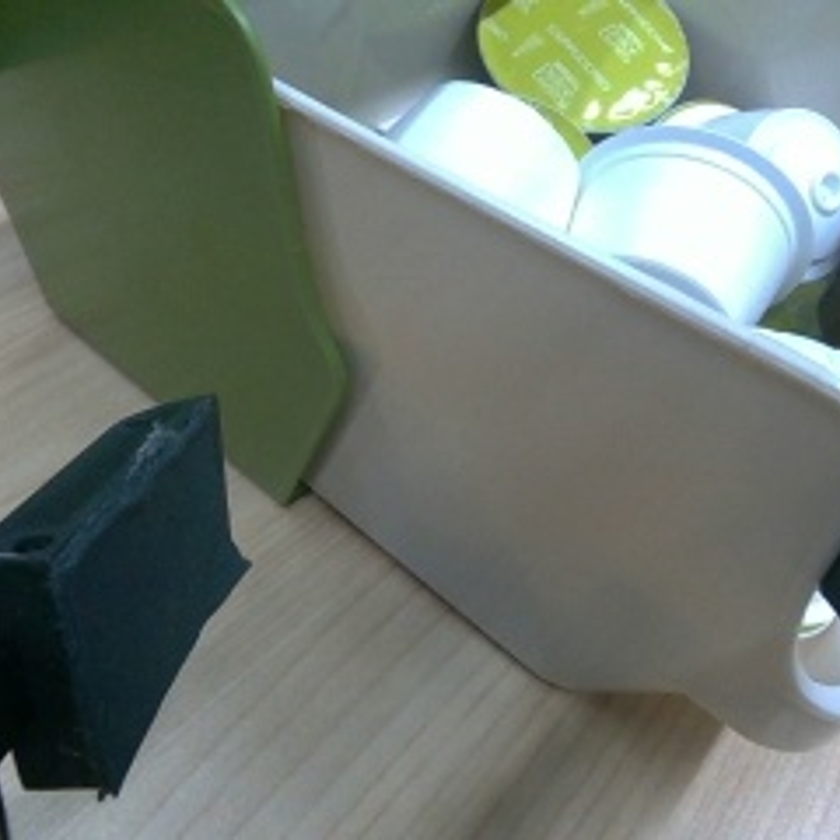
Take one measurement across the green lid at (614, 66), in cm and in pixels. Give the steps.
Physical span ≈ 5.1 cm
Opposite edges: (488, 66), (687, 66)
Span in the image = 687 - 488 = 199 px
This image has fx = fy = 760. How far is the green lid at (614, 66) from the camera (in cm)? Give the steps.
Distance from the camera = focal length · physical span / span in the image = 760 · 5.1 / 199 = 19.5 cm
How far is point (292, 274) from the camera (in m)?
0.132
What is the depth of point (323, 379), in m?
0.146
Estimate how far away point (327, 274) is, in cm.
13.2
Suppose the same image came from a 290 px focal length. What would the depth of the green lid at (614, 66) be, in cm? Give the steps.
Distance from the camera = focal length · physical span / span in the image = 290 · 5.1 / 199 = 7.4 cm
